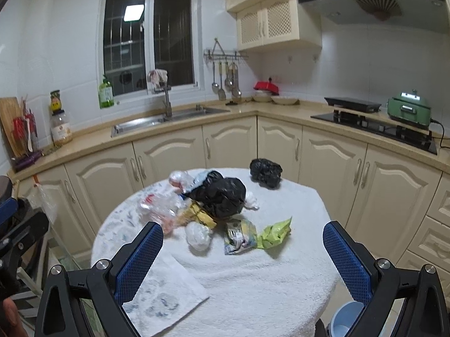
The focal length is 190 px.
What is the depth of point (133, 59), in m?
1.292
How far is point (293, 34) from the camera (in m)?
1.147
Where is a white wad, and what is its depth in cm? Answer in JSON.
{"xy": [199, 236], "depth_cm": 33.9}
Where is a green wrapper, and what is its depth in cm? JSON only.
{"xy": [276, 232], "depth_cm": 33.9}
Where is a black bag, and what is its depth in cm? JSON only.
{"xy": [224, 195], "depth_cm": 36.0}
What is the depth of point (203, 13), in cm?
138.5
